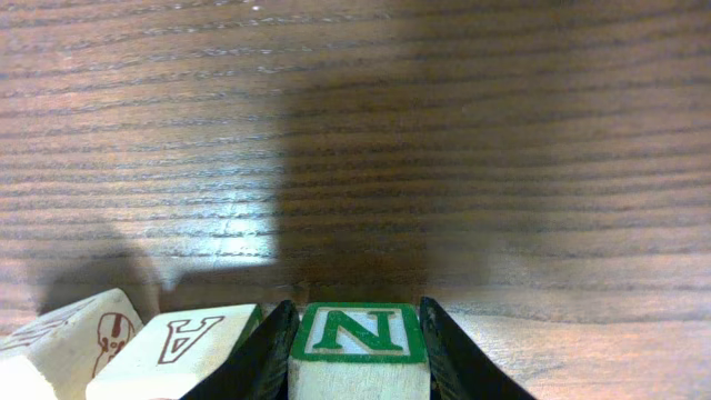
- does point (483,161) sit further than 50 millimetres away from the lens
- yes
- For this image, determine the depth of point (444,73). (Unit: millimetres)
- 88 millimetres
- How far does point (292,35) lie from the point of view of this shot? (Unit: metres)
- 0.087 metres
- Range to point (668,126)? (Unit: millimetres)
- 88 millimetres
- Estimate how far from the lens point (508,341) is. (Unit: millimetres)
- 103 millimetres
